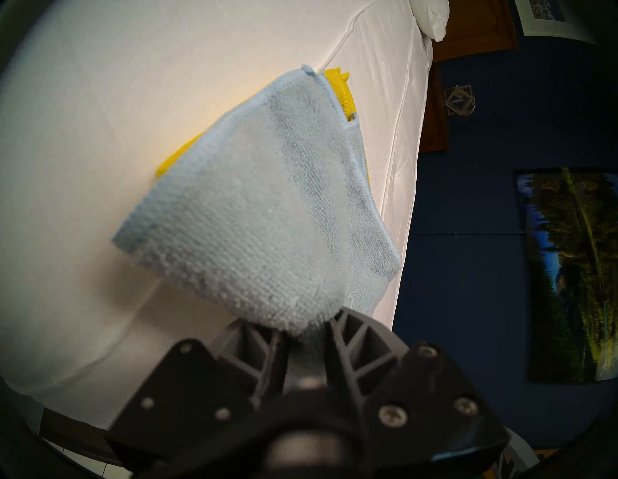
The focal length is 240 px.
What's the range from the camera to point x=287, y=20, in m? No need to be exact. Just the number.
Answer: 0.17
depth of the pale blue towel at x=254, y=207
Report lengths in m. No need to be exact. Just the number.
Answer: 0.09
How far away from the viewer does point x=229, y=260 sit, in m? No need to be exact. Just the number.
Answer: 0.08
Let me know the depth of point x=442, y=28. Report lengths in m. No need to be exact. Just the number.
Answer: 0.85
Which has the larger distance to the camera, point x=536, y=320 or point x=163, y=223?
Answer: point x=536, y=320
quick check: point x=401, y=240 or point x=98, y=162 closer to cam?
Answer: point x=98, y=162
